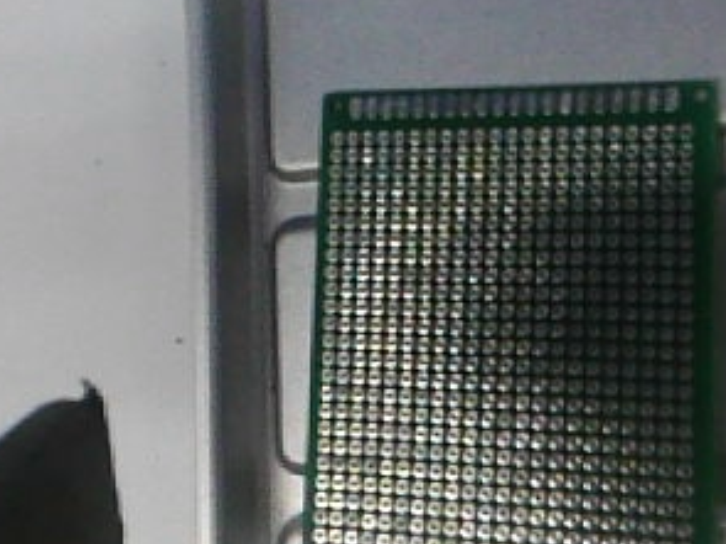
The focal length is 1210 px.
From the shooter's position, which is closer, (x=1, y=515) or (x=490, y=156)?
(x=1, y=515)

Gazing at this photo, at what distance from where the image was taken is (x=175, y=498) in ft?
0.664

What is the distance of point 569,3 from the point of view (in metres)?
0.177

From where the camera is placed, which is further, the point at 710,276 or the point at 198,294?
the point at 198,294

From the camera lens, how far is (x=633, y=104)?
17.2 centimetres

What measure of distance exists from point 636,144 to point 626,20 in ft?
0.062

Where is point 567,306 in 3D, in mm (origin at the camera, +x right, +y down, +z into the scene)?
(29, 5, 173)

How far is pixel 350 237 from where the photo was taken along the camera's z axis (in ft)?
0.614

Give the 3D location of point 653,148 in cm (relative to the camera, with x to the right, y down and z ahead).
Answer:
(4.1, -1.7, 17.0)

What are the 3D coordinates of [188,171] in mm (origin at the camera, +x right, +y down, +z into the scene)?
(-29, -17, 204)

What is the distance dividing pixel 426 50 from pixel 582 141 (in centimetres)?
2.9

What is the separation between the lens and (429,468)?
0.181m

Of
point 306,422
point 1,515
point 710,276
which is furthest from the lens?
point 306,422

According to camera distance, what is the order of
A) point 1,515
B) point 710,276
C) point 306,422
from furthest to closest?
point 306,422 → point 710,276 → point 1,515

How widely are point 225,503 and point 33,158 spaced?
2.77 inches

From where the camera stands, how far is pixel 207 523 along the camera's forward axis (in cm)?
19.7

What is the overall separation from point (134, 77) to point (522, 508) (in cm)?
9.7

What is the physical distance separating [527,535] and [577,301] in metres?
0.033

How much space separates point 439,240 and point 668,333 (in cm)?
3.7

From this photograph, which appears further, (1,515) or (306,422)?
(306,422)

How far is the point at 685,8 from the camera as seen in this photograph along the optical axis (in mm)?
170

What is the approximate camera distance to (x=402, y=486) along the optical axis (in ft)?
0.600

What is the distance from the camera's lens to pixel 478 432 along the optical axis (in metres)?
0.178
